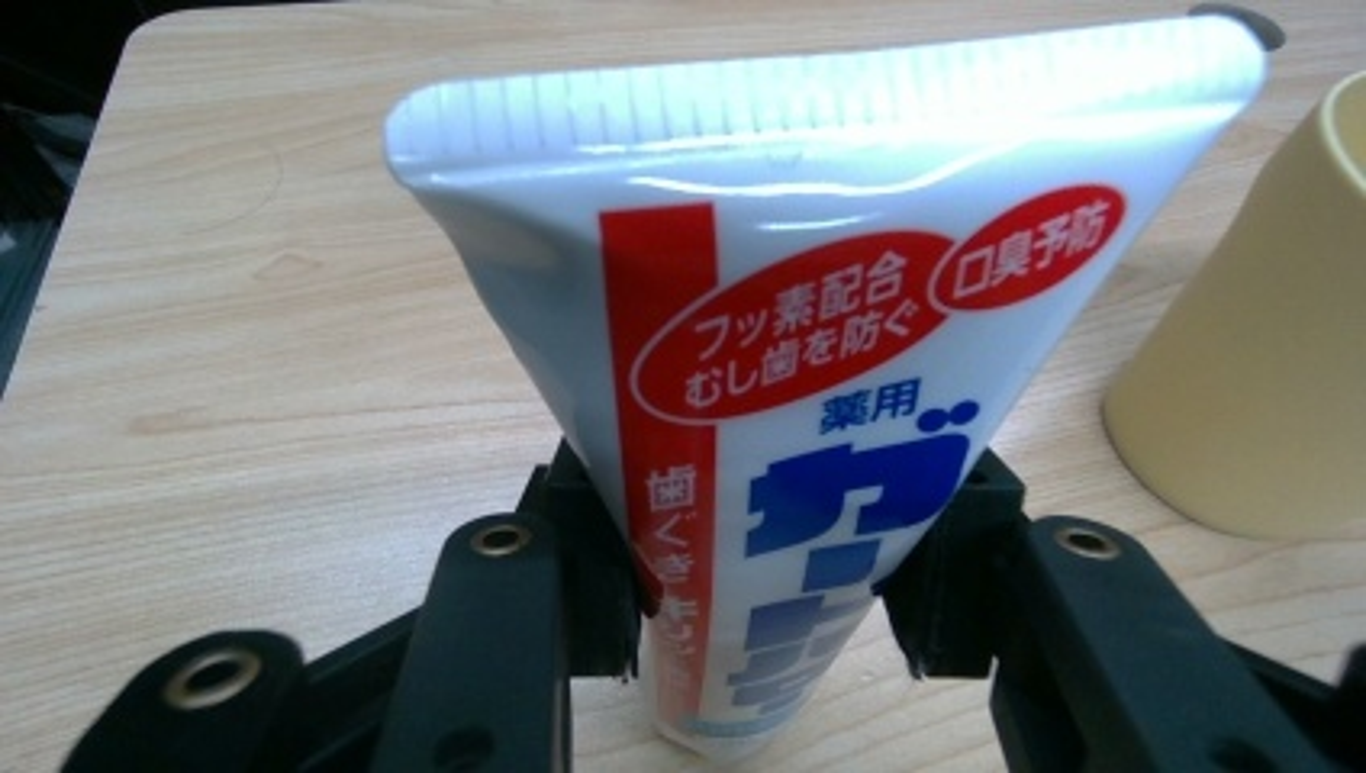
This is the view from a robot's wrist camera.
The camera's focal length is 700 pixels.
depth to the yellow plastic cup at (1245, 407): 172 millimeters
